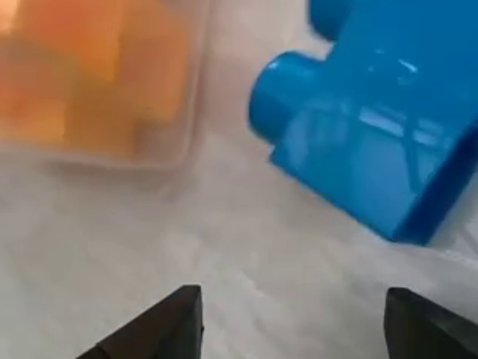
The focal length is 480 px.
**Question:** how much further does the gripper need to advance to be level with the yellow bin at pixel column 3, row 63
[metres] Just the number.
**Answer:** 0.041

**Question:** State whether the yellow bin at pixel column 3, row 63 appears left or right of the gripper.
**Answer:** left

